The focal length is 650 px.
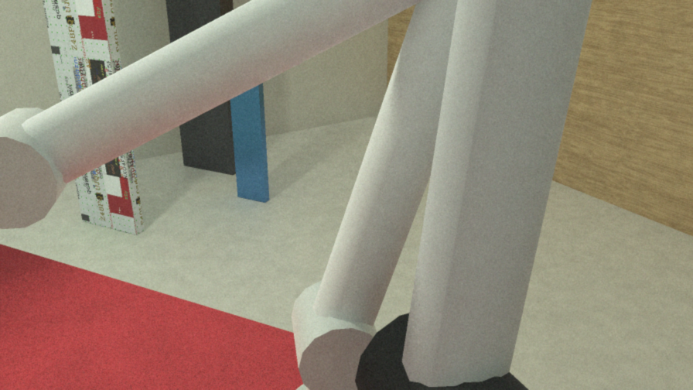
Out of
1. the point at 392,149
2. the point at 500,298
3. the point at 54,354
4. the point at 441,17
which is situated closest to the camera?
the point at 500,298

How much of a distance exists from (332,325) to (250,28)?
0.787 ft

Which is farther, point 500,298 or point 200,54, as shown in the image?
point 200,54

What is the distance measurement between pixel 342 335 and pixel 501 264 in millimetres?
197

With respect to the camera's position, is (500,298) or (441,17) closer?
(500,298)

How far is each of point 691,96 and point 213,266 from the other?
1988 mm

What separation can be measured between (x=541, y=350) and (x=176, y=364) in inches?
59.69

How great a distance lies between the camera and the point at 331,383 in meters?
0.539

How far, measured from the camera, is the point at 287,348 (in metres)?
0.734

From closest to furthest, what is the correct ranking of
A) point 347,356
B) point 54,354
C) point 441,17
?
1. point 441,17
2. point 347,356
3. point 54,354

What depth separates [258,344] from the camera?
2.429 feet

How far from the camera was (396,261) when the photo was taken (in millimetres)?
527

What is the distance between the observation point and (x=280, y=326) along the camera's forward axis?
2.101 meters

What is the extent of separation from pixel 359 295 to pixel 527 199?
208 millimetres

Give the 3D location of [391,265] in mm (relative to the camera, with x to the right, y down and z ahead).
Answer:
(37, 57, 524)

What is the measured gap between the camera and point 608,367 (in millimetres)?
1901

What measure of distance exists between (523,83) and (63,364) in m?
0.603

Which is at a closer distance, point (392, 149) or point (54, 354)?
point (392, 149)

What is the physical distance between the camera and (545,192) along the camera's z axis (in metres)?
0.363

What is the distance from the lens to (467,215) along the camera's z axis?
0.356 m

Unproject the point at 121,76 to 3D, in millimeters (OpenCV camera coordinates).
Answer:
(-162, -85, 466)

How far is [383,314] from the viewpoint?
216.0 centimetres

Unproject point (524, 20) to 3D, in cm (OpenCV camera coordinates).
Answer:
(8.7, -8.5, 31.7)
